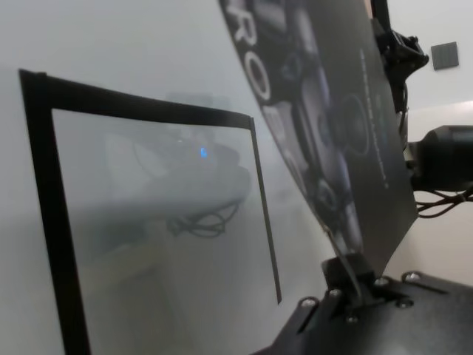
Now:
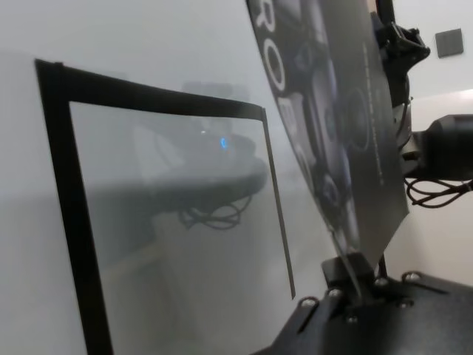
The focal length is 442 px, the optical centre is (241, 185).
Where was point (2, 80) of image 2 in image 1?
out of view
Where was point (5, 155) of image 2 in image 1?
out of view
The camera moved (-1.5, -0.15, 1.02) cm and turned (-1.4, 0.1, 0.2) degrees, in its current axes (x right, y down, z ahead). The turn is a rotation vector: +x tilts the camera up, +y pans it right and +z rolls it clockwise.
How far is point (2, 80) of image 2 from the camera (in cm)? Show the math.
Match in image 1: out of view, so can't triangulate
Depth ≈ 19.7 cm
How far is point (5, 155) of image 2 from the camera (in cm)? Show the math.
Match in image 1: out of view, so can't triangulate
Depth ≈ 19.6 cm
